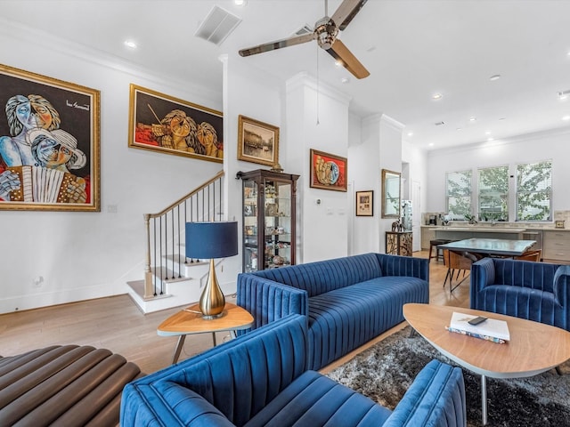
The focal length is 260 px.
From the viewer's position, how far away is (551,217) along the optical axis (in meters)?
7.22

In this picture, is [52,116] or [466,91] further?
[466,91]

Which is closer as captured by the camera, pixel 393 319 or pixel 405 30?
pixel 393 319

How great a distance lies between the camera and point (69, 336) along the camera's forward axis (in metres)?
2.69

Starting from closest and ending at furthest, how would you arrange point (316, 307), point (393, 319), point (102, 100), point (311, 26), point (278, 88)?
point (316, 307), point (393, 319), point (311, 26), point (102, 100), point (278, 88)

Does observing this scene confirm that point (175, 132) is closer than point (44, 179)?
No

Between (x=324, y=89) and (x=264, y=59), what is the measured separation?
133 centimetres

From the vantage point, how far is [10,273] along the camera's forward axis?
3.31m

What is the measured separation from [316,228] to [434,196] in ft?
21.7

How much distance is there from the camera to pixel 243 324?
5.89 ft

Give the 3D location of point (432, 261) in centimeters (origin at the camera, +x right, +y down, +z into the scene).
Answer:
(404, 133, 710)

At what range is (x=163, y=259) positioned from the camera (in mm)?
4406

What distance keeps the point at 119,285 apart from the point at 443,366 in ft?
14.7

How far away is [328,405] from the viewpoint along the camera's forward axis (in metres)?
1.14

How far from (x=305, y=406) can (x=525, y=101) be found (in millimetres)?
7337

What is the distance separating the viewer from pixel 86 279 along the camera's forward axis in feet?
12.5

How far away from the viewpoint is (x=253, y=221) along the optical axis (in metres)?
4.23

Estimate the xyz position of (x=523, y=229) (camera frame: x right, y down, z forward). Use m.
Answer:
(5.91, 0.41, 6.43)

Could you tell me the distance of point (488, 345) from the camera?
1688 millimetres

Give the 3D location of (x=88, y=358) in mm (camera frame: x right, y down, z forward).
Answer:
(-1044, 769, 1378)

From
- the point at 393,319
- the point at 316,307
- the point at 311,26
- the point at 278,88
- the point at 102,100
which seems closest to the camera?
the point at 316,307

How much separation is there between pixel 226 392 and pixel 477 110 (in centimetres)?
742

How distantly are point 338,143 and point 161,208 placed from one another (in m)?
3.60
